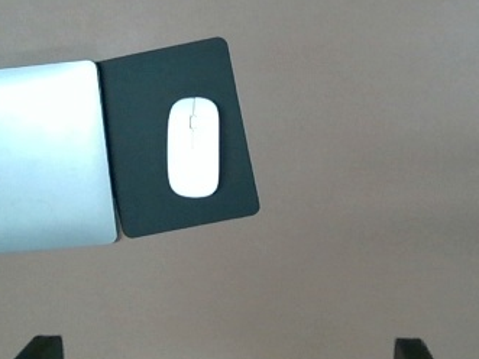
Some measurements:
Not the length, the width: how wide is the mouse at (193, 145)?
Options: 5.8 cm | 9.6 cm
5.8 cm
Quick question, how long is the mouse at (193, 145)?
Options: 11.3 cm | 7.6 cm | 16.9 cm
11.3 cm
